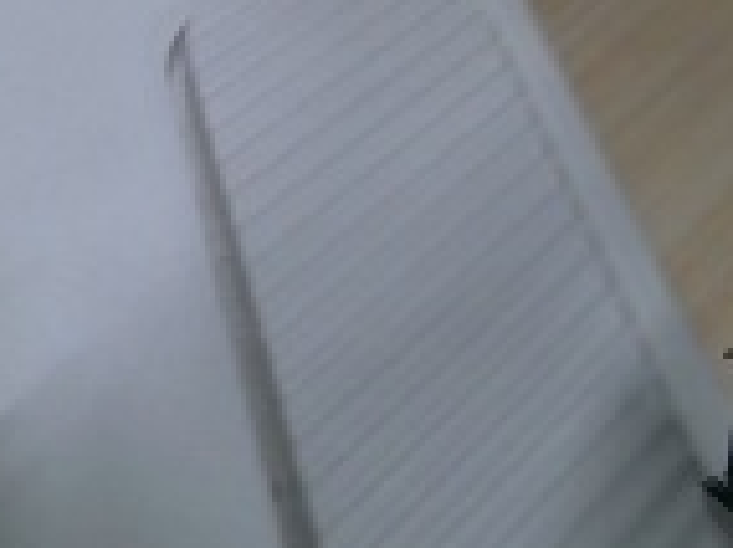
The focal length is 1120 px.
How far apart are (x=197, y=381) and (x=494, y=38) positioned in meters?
0.06

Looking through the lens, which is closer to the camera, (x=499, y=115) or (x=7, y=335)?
(x=7, y=335)

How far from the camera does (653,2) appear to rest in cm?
17.5

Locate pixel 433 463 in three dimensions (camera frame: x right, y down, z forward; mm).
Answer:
(6, 17, 100)

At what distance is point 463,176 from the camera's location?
0.399ft

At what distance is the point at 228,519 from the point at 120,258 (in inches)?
1.20

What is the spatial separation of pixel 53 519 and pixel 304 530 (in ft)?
0.07

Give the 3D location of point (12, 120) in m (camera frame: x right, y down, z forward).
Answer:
(-0.040, -0.018, 0.123)

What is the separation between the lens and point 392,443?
100 millimetres

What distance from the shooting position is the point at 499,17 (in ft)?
0.47

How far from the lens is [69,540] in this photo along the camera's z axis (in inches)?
3.68

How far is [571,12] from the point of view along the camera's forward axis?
6.73 inches

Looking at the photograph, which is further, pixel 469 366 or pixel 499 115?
pixel 499 115

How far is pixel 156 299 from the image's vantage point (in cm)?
10.9

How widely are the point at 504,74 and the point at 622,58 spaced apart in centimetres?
3.8

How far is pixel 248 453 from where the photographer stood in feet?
0.33
